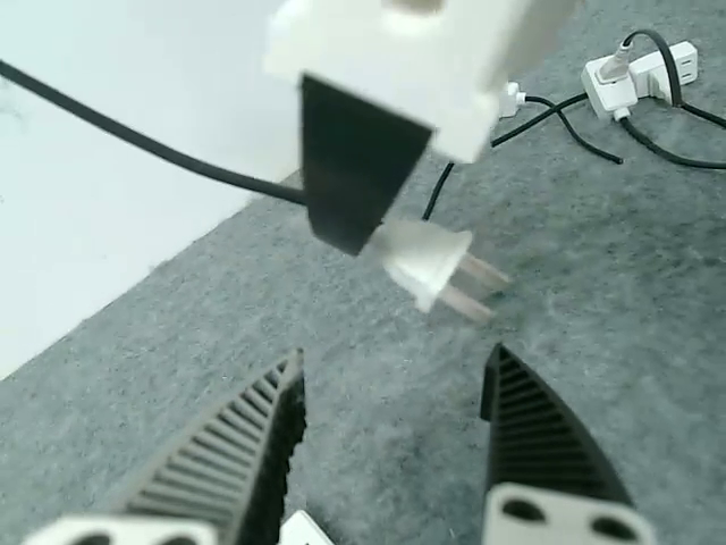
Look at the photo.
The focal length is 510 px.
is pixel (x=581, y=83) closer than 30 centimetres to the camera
no
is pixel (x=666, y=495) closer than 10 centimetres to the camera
no
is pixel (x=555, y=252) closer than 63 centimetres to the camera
yes
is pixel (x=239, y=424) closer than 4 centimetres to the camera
no
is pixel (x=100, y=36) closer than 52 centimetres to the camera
yes
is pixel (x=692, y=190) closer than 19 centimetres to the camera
no
